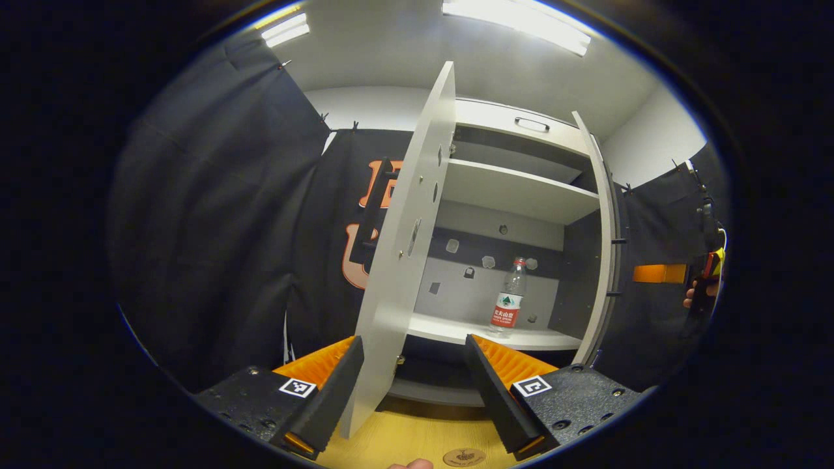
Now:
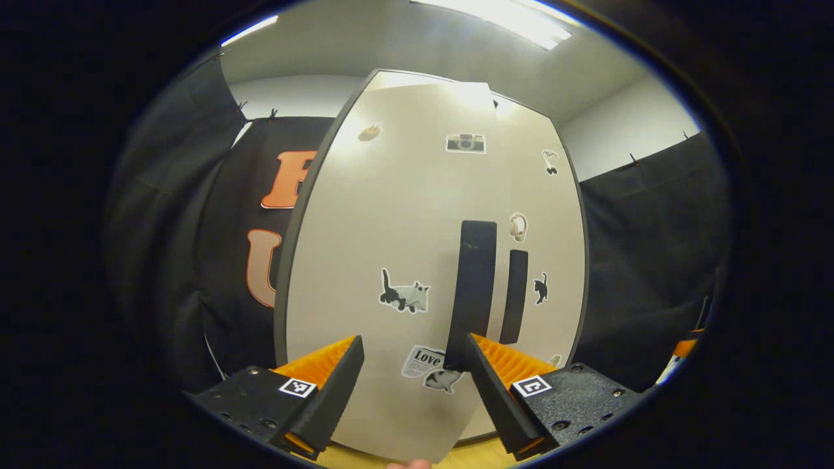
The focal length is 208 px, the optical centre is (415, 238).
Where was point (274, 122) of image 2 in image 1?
[357, 133]
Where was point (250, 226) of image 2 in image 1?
[348, 221]
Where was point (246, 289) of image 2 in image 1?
[340, 274]
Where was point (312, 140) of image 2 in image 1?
[395, 150]
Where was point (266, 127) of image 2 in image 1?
[350, 138]
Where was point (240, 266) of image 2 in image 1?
[336, 254]
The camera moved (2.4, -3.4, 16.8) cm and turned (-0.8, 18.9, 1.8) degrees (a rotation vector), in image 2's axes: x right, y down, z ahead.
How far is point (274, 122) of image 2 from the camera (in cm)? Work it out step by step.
In image 1: (357, 133)
Lens distortion: too large to triangulate
Depth by eye ≈ 71.1 cm
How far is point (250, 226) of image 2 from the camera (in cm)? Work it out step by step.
In image 1: (348, 221)
Lens distortion: too large to triangulate
Depth by eye ≈ 60.4 cm
